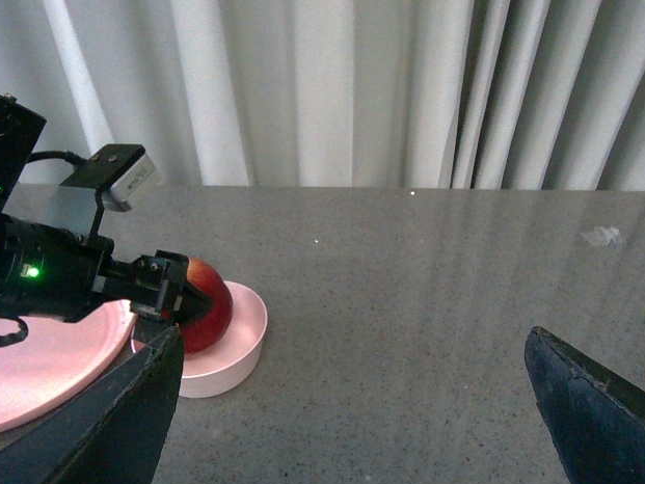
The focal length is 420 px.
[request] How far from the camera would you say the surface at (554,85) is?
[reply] Roughly 0.591 metres.
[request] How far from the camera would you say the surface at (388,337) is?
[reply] Roughly 0.421 metres.
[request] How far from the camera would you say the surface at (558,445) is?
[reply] Roughly 0.089 metres.
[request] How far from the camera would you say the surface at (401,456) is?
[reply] Roughly 0.315 metres.
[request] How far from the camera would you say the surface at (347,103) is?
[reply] Roughly 0.631 metres.
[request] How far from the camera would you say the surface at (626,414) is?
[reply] Roughly 0.071 metres.
